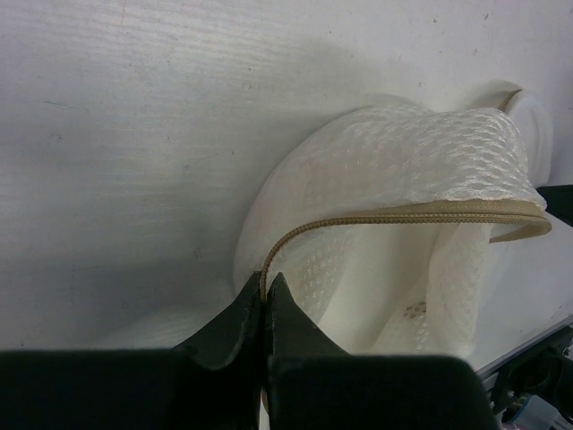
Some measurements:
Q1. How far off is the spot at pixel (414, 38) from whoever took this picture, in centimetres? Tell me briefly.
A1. Relative to the camera, the spot at pixel (414, 38) sits at a depth of 16.9 cm.

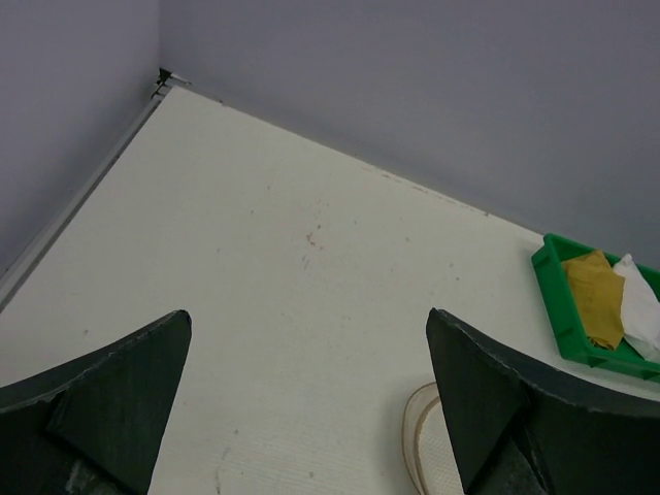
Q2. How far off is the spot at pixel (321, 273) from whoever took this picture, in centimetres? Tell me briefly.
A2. Relative to the camera, the spot at pixel (321, 273) sits at a depth of 58.8 cm.

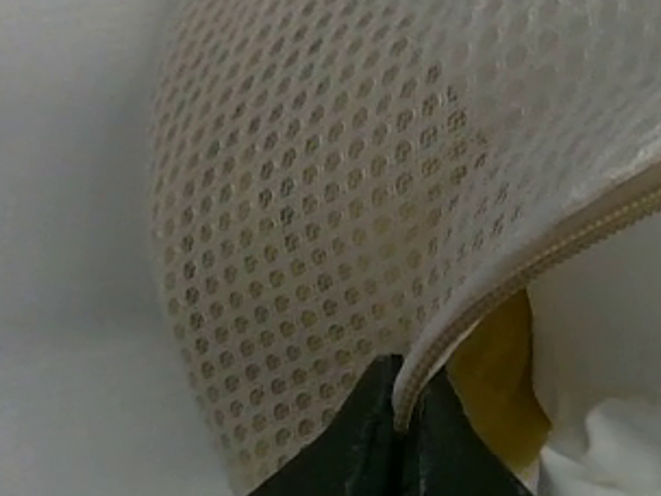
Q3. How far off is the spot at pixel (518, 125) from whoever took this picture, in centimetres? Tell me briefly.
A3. Relative to the camera, the spot at pixel (518, 125) sits at a depth of 13.6 cm.

